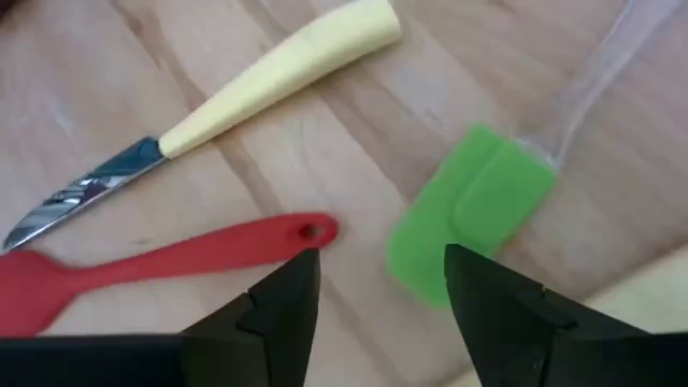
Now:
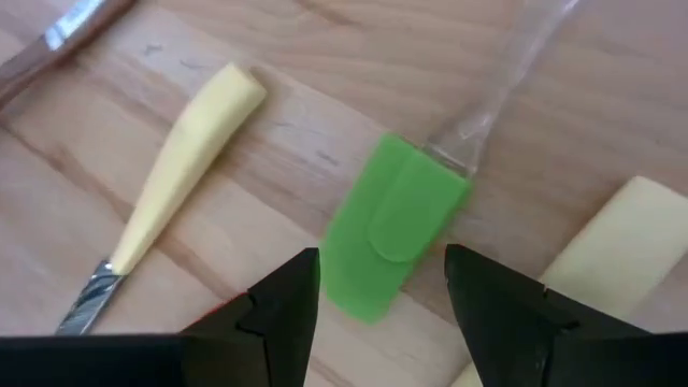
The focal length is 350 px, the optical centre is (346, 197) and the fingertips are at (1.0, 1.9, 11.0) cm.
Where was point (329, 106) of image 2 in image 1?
[454, 72]
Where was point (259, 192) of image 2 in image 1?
[351, 126]
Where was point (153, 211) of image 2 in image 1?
[224, 110]
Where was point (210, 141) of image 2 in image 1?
[324, 60]
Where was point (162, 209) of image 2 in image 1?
[236, 111]
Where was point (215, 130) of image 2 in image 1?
[336, 52]
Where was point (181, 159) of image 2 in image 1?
[281, 69]
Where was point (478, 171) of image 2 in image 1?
[566, 169]
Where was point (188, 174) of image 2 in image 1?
[281, 86]
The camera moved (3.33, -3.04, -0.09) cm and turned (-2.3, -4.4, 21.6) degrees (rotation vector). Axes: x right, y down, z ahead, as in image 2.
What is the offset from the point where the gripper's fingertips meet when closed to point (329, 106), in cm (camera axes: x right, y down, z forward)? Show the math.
In image 1: (454, 72)
Lens distortion: small
Without the rotation = (454, 72) rotated by (2.3, 4.4, -21.6) degrees = (427, 16)
Shift in x = 427 - 329 = 98 px
Pixels from centre = 427 - 346 = 81 px
Depth = (focal length * move right - pixels from centre * move ahead) / shift = (350 * 3.33 - 81 * (-0.09)) / 98 = (1165.5 - (-7.29)) / 98 = 1172.79 / 98 = 12.0 cm
Right of the camera = (x - centre x) * depth / focal length = (329 - 346) * 12.0 / 350 = -0.6 cm
Down from the camera = (y - centre y) * depth / focal length = (106 - 197) * 12.0 / 350 = -3.1 cm
From the fingertips = (right, down, depth) - fingertips = (-0.6, -3.1, 12.0) - (1.0, 1.9, 11.0) = (-1.6, -5.0, 1.0) cm
Between the fingers? no
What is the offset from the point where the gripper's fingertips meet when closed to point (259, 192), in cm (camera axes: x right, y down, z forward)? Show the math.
In image 1: (351, 126)
Lens distortion: small
Without the rotation = (351, 126) rotated by (2.3, 4.4, -21.6) degrees = (348, 110)
Shift in x = 348 - 259 = 89 px
Pixels from centre = 348 - 346 = 2 px
Depth = (focal length * move right - pixels from centre * move ahead) / shift = (350 * 3.33 - 2 * (-0.09)) / 89 = (1165.5 - (-0.18)) / 89 = 1165.68 / 89 = 13.1 cm
Right of the camera = (x - centre x) * depth / focal length = (259 - 346) * 13.1 / 350 = -3.3 cm
Down from the camera = (y - centre y) * depth / focal length = (192 - 197) * 13.1 / 350 = -0.2 cm
From the fingertips = (right, down, depth) - fingertips = (-3.3, -0.2, 13.1) - (1.0, 1.9, 11.0) = (-4.3, -2.1, 2.1) cm
Between the fingers? no
